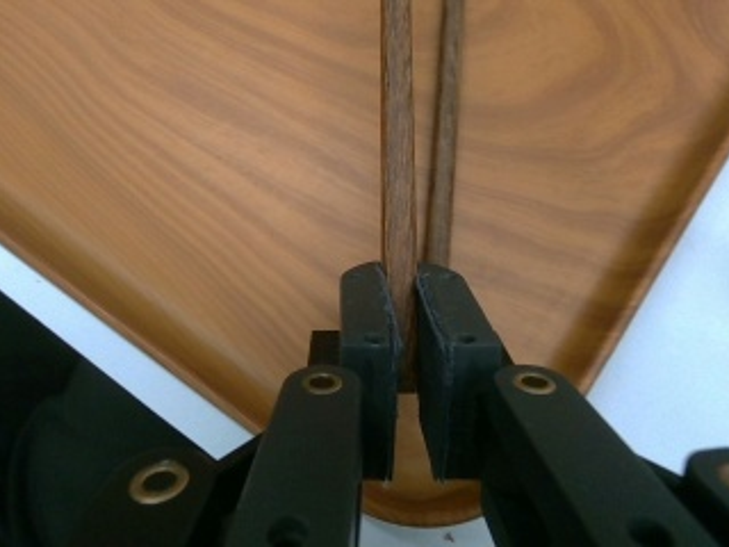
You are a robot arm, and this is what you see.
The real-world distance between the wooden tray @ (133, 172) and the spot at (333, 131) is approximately 58 mm.
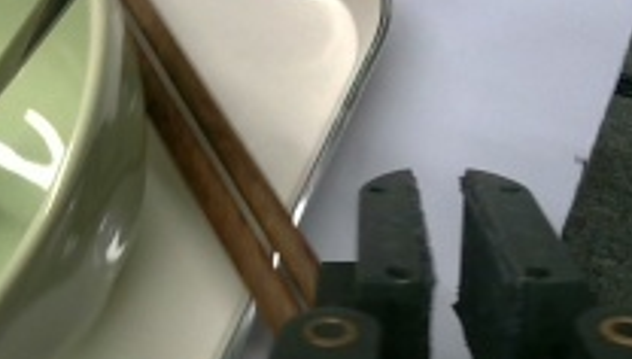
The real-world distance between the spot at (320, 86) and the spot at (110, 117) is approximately 74 mm.
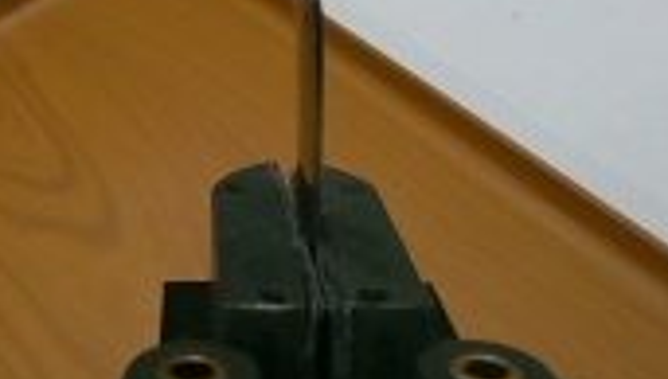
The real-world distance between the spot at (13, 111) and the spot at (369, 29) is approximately 153 mm.
